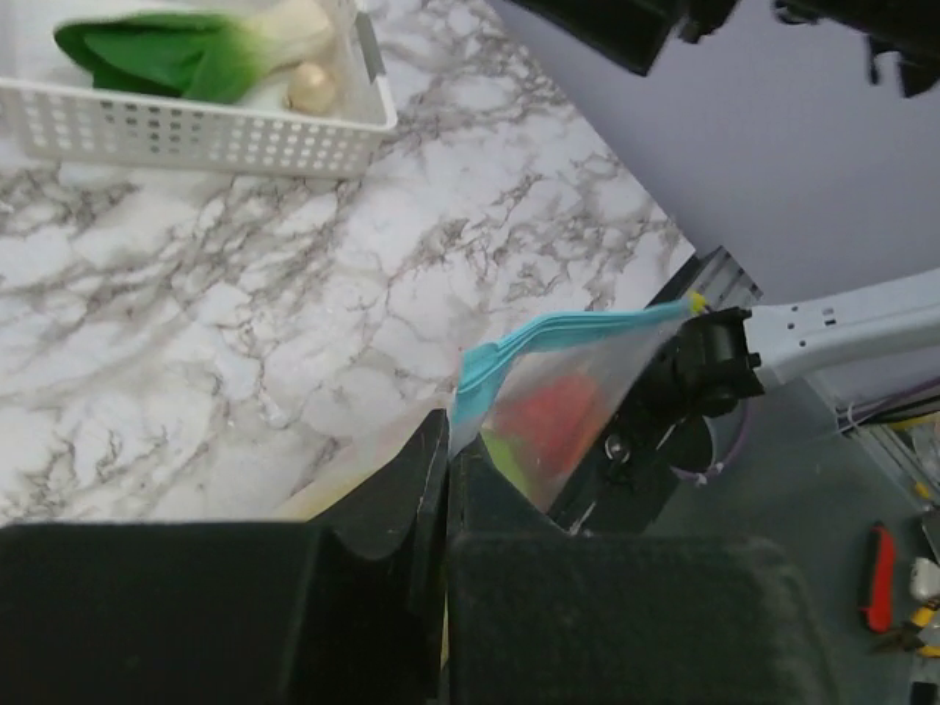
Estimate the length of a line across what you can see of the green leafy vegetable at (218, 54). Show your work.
True span ~ 22.5 cm
Endpoints: (82, 67), (332, 44)
Span in pixels = sqrt((332 - 82)**2 + (67 - 44)**2) = 251 px
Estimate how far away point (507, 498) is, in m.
0.090
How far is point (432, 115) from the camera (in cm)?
65.6
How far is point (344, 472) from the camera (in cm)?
45.8
